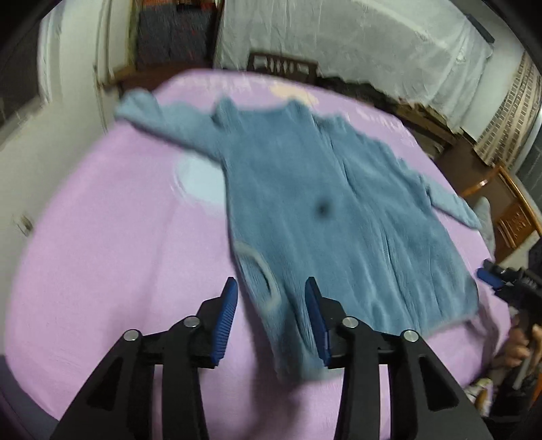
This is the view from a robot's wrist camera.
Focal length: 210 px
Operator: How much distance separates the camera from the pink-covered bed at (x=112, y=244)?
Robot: 16.8 centimetres
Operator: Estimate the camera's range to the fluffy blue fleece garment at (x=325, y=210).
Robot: 23.7 centimetres
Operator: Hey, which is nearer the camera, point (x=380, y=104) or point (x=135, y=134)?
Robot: point (x=135, y=134)
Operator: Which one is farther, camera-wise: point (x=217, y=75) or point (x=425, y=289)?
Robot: point (x=217, y=75)
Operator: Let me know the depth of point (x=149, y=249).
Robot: 17.7 centimetres
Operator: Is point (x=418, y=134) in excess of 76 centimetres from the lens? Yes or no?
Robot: yes
